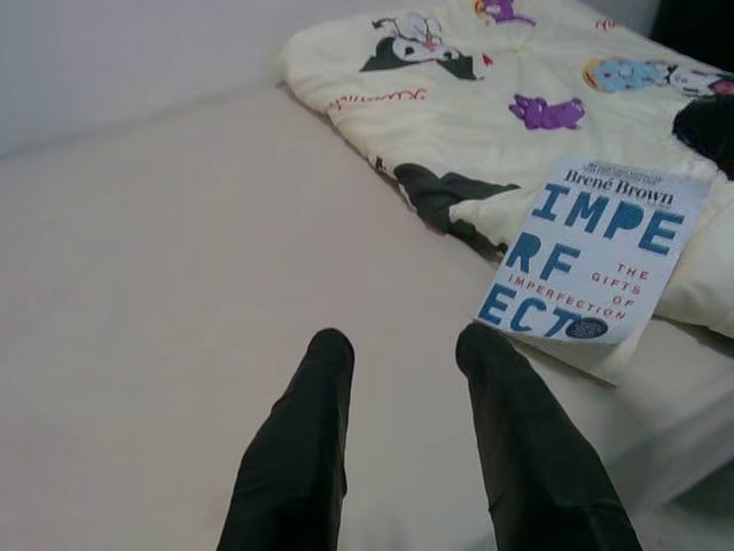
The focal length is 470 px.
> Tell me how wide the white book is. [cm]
14.4 centimetres
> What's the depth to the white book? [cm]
44.9 centimetres
